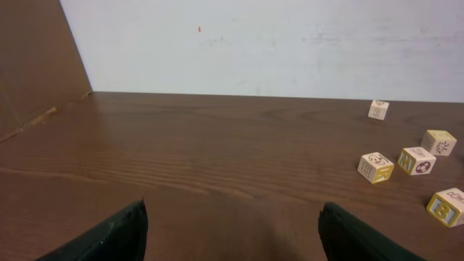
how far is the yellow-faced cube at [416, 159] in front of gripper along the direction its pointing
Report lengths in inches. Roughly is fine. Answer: approx. 8in
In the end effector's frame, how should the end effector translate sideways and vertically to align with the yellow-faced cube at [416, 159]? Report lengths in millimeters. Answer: right 257mm, down 108mm
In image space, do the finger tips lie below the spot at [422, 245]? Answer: no
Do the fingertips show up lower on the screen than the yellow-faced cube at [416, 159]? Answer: yes
